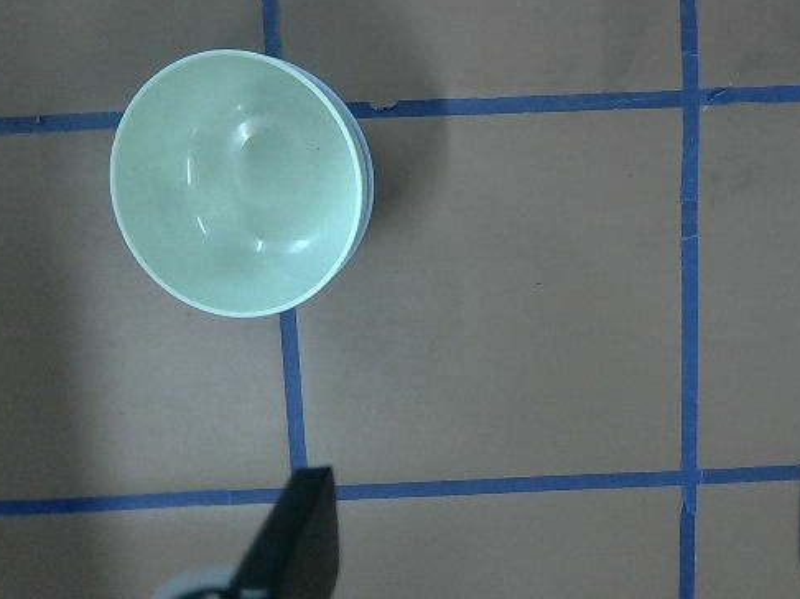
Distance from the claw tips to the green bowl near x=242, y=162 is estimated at 33.9 cm.
